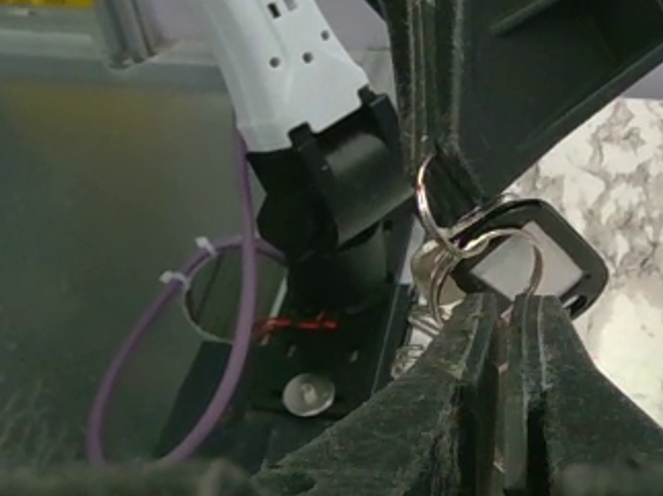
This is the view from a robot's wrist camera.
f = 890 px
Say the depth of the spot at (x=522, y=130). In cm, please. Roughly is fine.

Roughly 16 cm.

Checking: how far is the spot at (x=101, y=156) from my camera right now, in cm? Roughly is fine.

About 75 cm from the camera.

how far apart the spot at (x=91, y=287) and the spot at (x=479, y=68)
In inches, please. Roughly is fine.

The distance is about 21 in.

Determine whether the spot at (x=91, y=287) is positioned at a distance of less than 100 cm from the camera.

Yes

